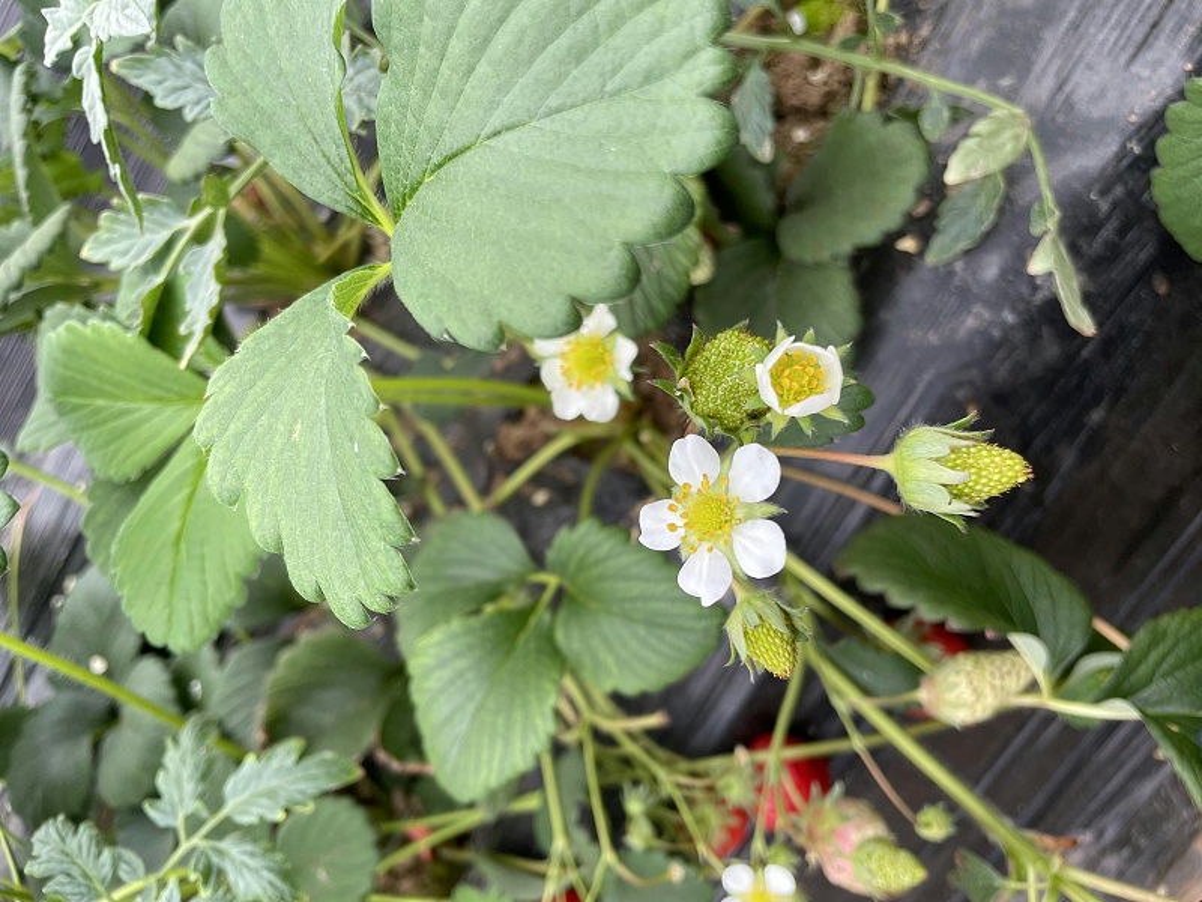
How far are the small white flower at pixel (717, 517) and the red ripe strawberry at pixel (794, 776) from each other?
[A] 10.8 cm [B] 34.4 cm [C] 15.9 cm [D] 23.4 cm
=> [A] 10.8 cm
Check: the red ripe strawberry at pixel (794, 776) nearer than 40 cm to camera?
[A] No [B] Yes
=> [B] Yes
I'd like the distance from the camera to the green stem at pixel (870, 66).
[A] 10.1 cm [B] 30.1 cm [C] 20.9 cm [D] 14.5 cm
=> [C] 20.9 cm
